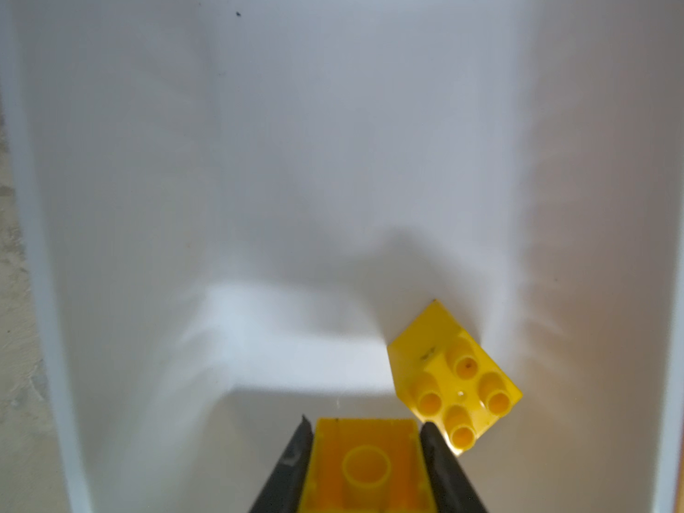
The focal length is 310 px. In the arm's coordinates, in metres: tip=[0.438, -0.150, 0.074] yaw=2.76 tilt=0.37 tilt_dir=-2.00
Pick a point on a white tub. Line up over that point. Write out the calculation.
White tub: at (275, 180)
Going straight down, the gripper lands at: (370, 435)
Offset right in the picture ~ -0.040 m
Offset up in the picture ~ 0.078 m
Picture right, in the arm's axes = (cos(yaw), sin(yaw)) = (cos(2.76), sin(2.76)) = (-0.928, 0.372)
Picture up, in the arm's axes = (-sin(yaw), cos(yaw)) = (-0.372, -0.928)
Move = offset right * picture right + offset up * picture up = -0.040 * (-0.928, 0.372) + 0.078 * (-0.372, -0.928) = (0.008, -0.087) m
Target = tip + move = (0.438, -0.150) + (0.008, -0.087) = (0.446, -0.237) m
Distance to move = sqrt(0.008**2 + (-0.087)**2) = 0.087 m
Already lined up (within 0.02 m)? 0.087 >= 0.02, so no
